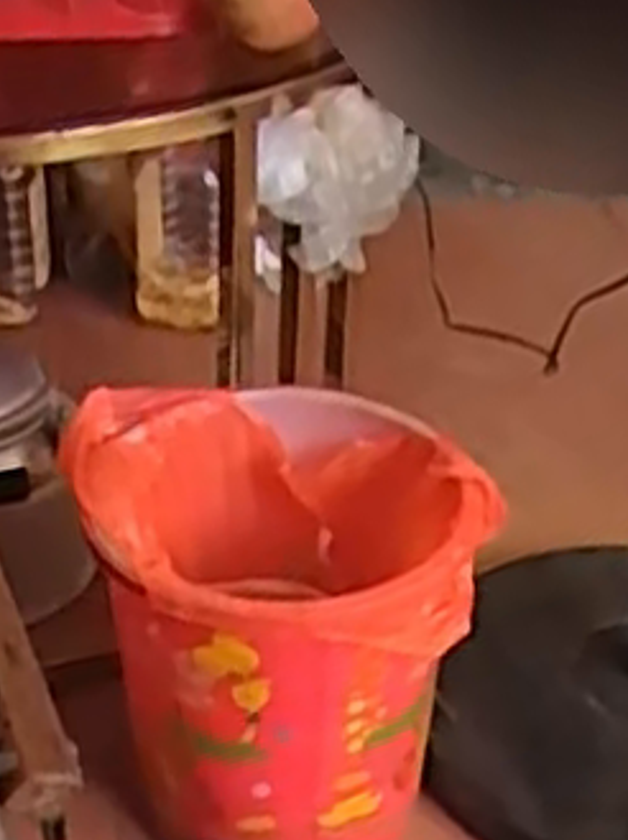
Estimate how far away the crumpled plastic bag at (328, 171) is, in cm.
118.1
